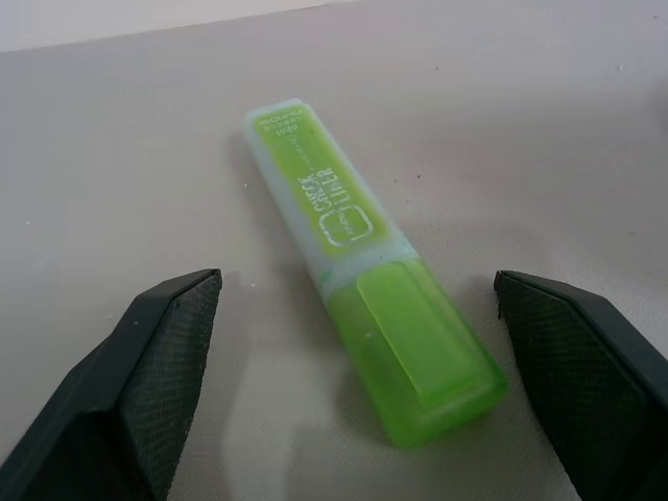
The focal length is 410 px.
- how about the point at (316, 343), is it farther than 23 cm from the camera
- no
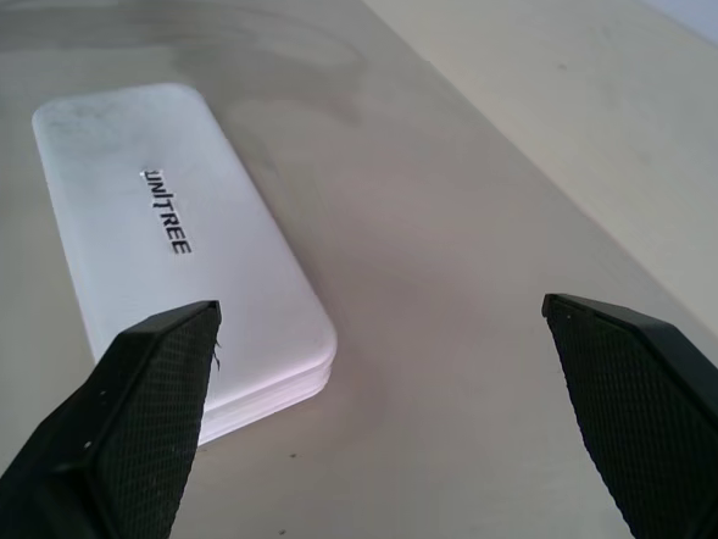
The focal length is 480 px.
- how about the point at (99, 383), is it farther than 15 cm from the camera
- no
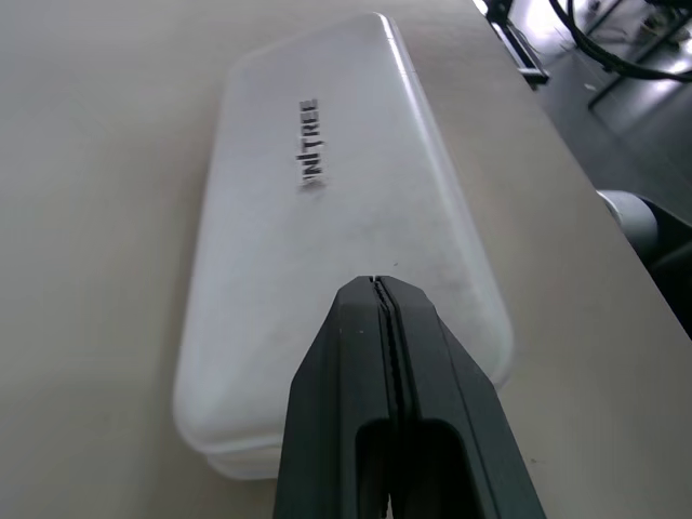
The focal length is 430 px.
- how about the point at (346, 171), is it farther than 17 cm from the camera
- no
